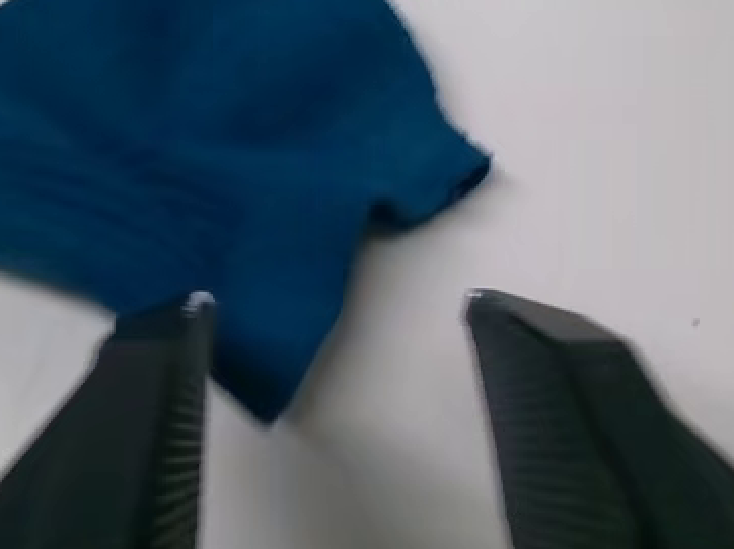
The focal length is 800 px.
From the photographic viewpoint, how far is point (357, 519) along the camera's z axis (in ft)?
0.335

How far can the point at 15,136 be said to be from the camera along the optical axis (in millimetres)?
131

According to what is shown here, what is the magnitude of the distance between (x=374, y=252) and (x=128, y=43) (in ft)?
0.199

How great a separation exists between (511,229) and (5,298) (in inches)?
3.32

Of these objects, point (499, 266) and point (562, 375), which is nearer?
point (562, 375)

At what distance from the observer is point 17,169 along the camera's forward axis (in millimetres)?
128

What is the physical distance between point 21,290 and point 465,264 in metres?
0.073

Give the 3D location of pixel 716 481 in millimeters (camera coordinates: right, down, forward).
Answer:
(28, 17, 67)

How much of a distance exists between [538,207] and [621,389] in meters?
0.064

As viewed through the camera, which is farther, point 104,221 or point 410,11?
point 410,11

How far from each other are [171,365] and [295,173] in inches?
2.40

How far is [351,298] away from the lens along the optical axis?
4.87 inches

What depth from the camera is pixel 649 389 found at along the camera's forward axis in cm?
7.4

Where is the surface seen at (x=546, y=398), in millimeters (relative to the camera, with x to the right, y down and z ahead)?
(17, 12, 78)

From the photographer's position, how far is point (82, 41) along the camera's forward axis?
13.9 cm

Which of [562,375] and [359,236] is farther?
[359,236]

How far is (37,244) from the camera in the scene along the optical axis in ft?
0.406

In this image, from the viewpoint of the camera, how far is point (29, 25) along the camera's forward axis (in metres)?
0.141

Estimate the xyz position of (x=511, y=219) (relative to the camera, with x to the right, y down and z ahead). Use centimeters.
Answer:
(2.3, -0.9, 13.3)

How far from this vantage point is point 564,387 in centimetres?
7.4

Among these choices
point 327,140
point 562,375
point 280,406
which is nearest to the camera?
point 562,375

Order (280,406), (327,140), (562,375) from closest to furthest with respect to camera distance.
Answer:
(562,375) < (280,406) < (327,140)

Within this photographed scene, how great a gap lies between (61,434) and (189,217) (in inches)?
2.53
